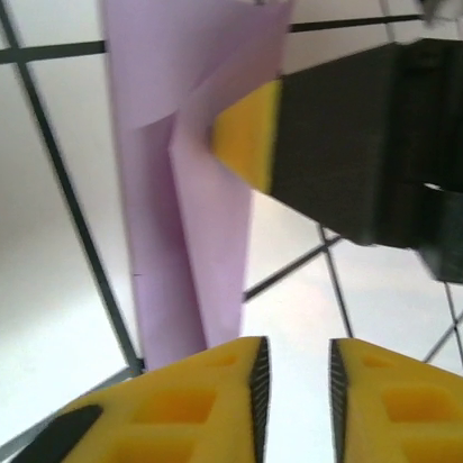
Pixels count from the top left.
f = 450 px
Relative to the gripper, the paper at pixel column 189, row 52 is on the left.
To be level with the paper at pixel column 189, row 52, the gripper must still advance 4.0 inches.
